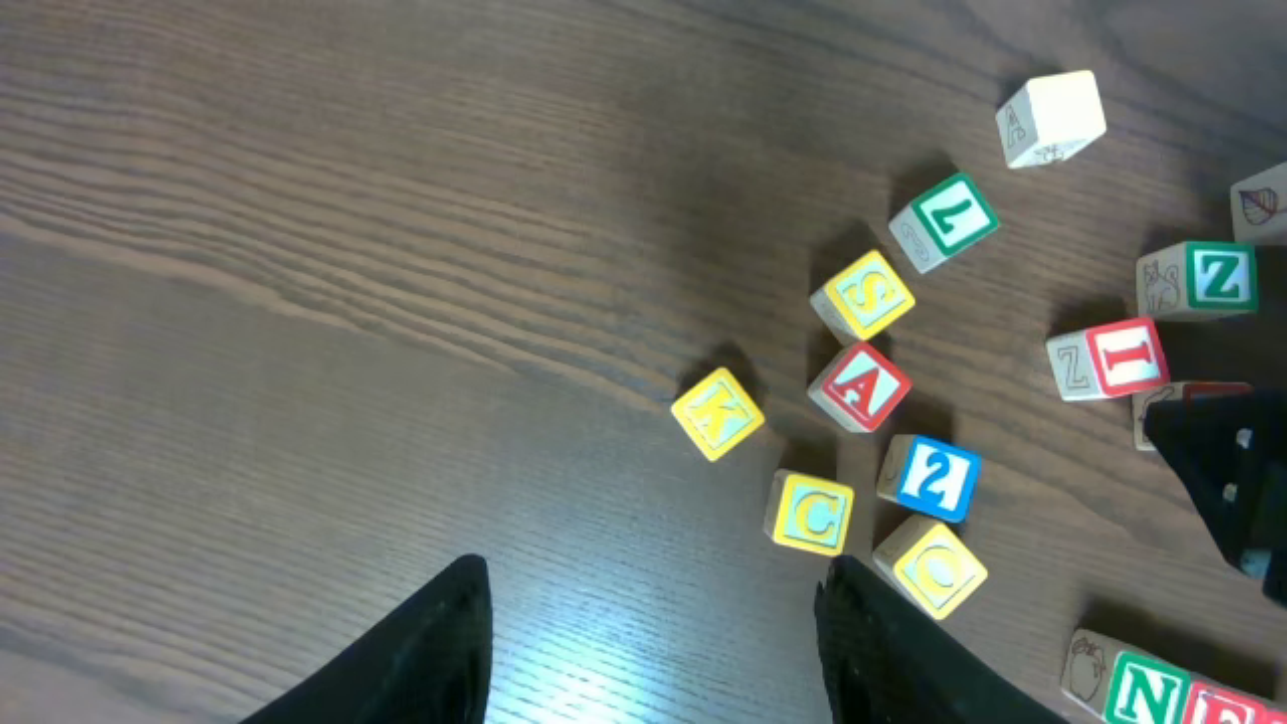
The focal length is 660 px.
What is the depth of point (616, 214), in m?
0.32
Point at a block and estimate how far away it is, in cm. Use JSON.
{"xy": [946, 220], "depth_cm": 28.6}
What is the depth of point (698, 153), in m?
0.32
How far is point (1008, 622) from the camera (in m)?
0.30
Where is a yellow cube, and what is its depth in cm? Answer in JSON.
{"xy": [928, 562], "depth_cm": 27.1}
